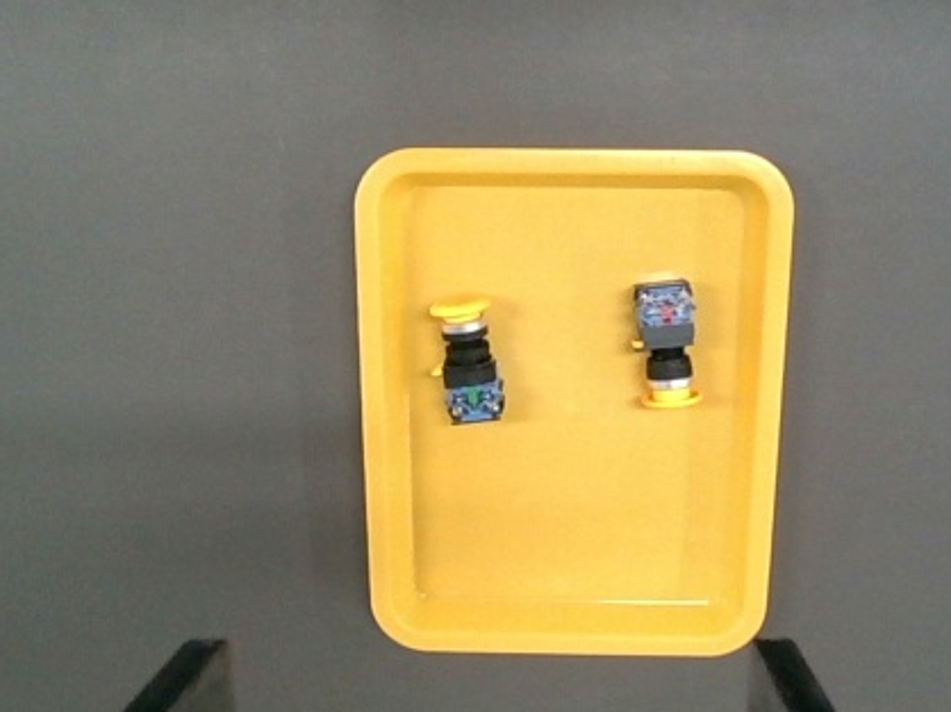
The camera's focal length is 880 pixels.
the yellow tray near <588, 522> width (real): 264 mm
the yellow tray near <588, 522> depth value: 604 mm
